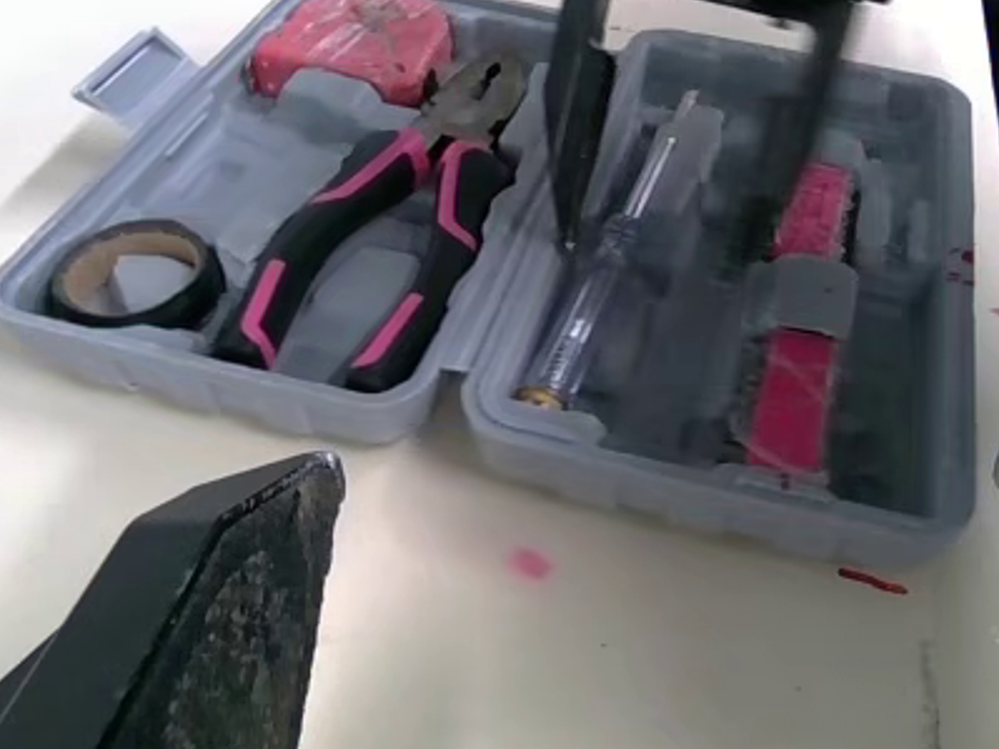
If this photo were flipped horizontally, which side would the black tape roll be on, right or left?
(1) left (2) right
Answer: 2
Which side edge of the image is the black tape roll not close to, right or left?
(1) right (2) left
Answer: 1
